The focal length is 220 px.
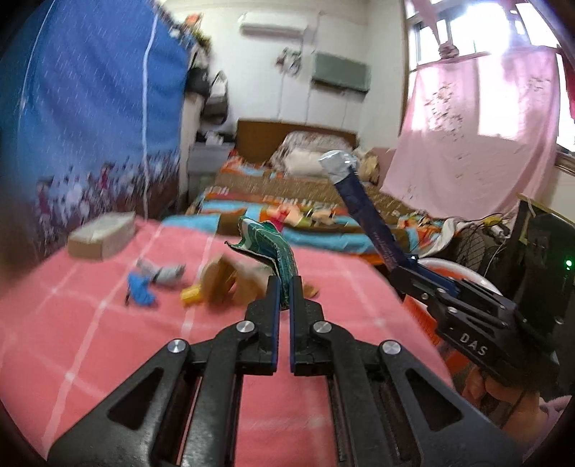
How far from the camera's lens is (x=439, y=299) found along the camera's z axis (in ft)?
0.39

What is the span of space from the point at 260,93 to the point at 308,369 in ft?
8.93

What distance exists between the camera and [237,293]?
22.2cm

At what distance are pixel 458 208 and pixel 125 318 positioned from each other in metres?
1.51

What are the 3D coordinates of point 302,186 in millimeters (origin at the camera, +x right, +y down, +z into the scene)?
(137, -307, 1558)

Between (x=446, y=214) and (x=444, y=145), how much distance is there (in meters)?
0.48

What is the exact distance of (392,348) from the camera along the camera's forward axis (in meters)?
0.06

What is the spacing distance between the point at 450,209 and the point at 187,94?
228.2 centimetres

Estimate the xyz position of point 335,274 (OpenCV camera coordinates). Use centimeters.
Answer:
(7.8, 6.7, 31.7)

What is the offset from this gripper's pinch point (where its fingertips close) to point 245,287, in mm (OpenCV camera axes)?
(-39, 25, 90)

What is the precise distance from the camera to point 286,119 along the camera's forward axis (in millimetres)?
2379

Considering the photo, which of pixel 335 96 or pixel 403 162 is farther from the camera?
pixel 335 96

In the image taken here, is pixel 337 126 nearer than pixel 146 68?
No

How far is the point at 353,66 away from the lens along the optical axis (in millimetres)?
2066

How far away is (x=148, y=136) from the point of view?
101.5 cm

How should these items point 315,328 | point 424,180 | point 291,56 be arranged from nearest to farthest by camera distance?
point 315,328
point 424,180
point 291,56

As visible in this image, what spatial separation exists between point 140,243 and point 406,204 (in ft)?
5.12

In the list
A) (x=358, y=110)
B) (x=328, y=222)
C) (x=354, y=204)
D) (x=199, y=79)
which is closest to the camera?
(x=354, y=204)

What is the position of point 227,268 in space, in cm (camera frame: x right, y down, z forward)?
(-5.8, 4.1, 22.3)

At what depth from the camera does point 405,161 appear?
5.052 feet

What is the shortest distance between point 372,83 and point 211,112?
6.340ft

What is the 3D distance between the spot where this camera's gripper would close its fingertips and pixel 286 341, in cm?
9.2

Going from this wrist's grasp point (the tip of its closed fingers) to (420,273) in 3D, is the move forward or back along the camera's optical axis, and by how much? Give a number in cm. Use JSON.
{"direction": "forward", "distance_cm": 2.5}

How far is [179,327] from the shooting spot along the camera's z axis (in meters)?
0.18

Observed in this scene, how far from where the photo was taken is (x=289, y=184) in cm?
157.4

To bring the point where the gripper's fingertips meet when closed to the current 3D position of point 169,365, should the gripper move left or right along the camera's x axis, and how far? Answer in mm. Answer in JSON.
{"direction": "left", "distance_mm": 36}

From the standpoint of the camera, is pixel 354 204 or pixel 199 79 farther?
pixel 199 79
